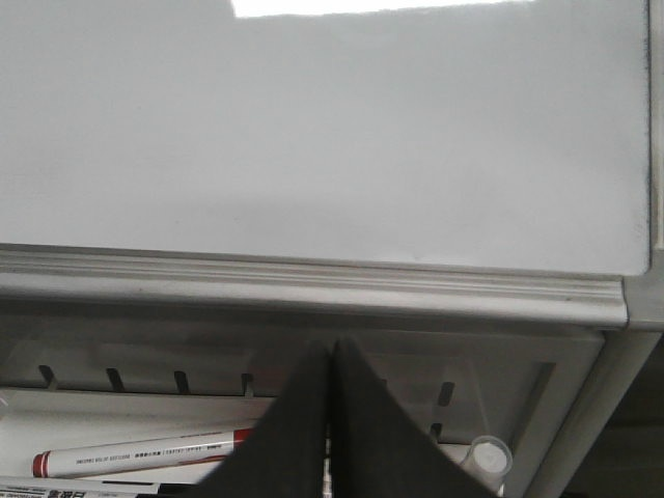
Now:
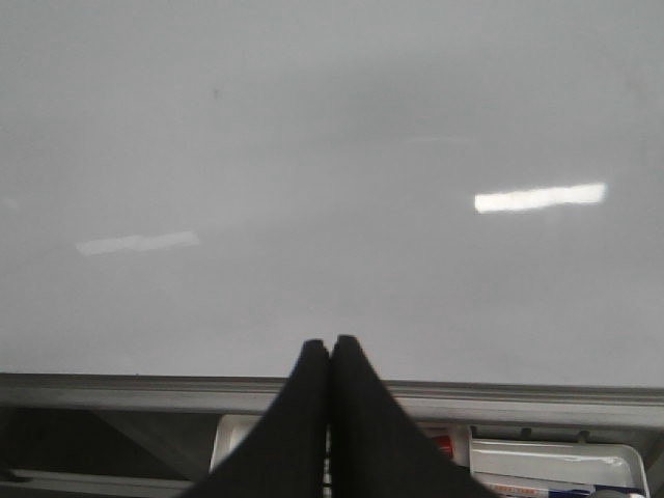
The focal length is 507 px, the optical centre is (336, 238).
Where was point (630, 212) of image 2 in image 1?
[494, 72]
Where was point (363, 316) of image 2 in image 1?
[188, 170]
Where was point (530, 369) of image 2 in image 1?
[380, 245]
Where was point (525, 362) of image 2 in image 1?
[374, 236]
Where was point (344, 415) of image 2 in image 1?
on the gripper
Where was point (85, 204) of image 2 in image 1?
out of view
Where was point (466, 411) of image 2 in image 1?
[299, 293]
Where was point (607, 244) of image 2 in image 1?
[470, 104]
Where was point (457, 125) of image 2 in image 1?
out of view
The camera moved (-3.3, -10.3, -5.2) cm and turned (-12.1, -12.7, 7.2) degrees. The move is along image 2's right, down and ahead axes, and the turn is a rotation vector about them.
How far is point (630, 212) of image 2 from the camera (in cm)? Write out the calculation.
Match in image 1: (494, 72)
Lens distortion: small
Without the rotation = (494, 72) rotated by (12.1, 12.7, -7.2) degrees = (620, -115)
Shift in y = -115 − 212 = -327 px
Pixels from centre = -115 − 238 = -353 px
Depth = (focal length × move down − pixels from centre × move ahead) / shift = (507 × (-10.3) − (-353) × (-5.2)) / (-327) = (-5222.1 − 1835.6) / (-327) = -7057.7 / (-327) = 21.6 cm
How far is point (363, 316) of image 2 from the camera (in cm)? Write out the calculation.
Match in image 1: (188, 170)
Lens distortion: small
Without the rotation = (188, 170) rotated by (12.1, 12.7, -7.2) degrees = (286, 74)
Shift in y = 74 − 316 = -242 px
Pixels from centre = 74 − 238 = -164 px
Depth = (focal length × move down − pixels from centre × move ahead) / shift = (507 × (-10.3) − (-164) × (-5.2)) / (-242) = (-5222.1 − 852.8) / (-242) = -6074.9 / (-242) = 25.1 cm
